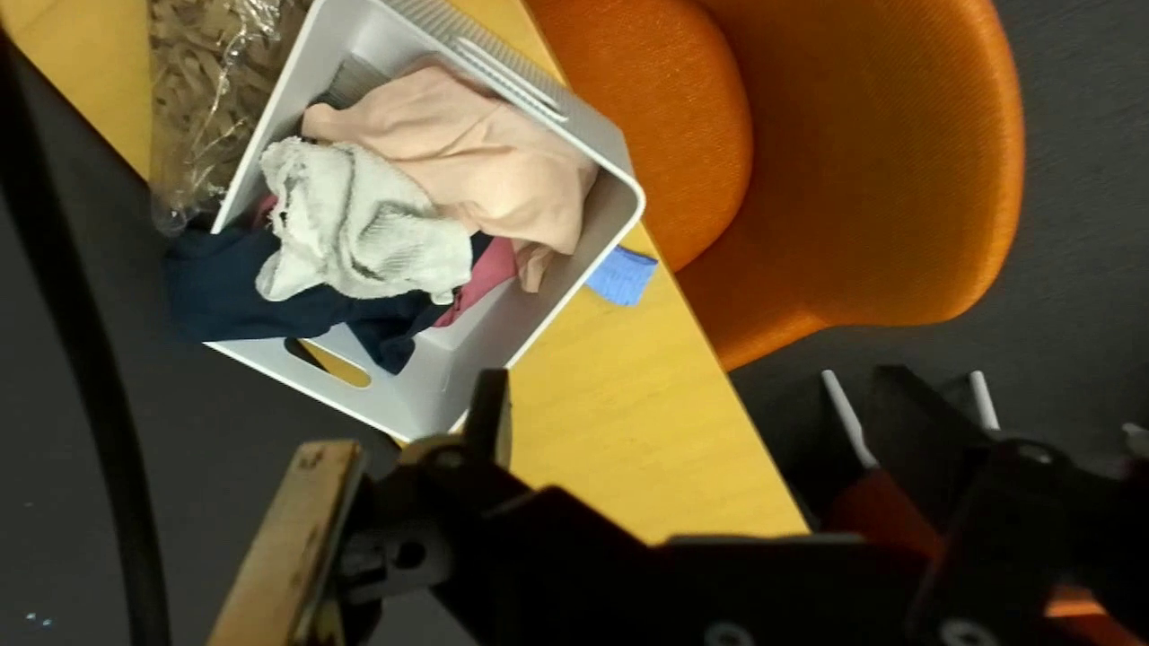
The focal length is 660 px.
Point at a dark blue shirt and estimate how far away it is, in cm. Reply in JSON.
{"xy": [232, 286], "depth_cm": 60.8}
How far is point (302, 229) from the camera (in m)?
0.569
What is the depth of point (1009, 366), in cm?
177.1
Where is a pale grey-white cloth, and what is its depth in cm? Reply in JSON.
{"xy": [369, 224], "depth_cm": 58.2}
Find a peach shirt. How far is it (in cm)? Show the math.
Position in the image: (503, 170)
Endpoints: (370, 92), (577, 238)
Apparent span = sqrt((577 - 370)^2 + (238 - 92)^2) = 253 px
True span ≈ 22.7 cm
Depth = focal length * true span / apparent span = 660 * 22.7 / 253 = 59.2 cm
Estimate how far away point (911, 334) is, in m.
1.745
